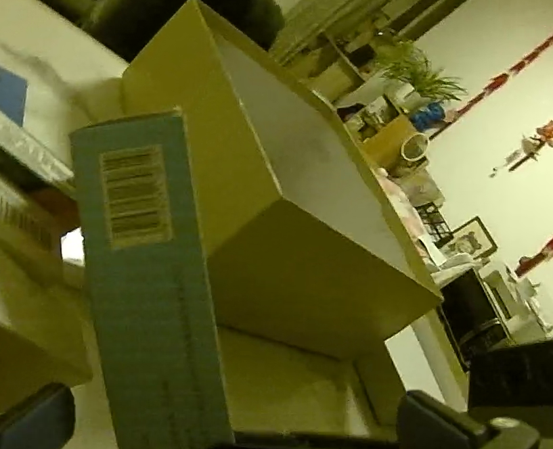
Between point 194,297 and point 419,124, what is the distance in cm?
341.7

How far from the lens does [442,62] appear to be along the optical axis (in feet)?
11.967

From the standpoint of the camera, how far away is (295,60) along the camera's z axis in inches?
190.74

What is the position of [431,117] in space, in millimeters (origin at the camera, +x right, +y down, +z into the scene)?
(1058, -738, 3286)

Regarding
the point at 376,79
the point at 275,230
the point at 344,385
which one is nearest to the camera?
the point at 275,230

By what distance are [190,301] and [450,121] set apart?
3443 millimetres

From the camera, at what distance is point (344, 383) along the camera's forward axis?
431mm

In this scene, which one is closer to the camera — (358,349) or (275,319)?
(275,319)

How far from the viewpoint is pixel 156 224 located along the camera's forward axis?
145mm

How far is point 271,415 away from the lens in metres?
0.323

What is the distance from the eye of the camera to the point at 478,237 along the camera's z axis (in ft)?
8.612

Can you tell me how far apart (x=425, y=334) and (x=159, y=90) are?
45.7cm

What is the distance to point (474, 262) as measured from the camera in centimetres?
227.4

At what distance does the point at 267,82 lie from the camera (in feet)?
1.622

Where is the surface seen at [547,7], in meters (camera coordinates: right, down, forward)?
(2.017, -1.647, 3.100)

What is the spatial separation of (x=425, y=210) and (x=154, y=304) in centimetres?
301.1

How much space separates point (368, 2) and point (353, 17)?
21.5cm

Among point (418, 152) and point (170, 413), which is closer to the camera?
point (170, 413)

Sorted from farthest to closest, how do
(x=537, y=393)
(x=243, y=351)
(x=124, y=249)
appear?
(x=243, y=351), (x=537, y=393), (x=124, y=249)

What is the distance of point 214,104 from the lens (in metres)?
0.336

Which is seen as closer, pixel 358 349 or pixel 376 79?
pixel 358 349

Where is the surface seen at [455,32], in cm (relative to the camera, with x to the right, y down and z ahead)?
(146.9, -158.5, 372.4)

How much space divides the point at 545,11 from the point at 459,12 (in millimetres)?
858
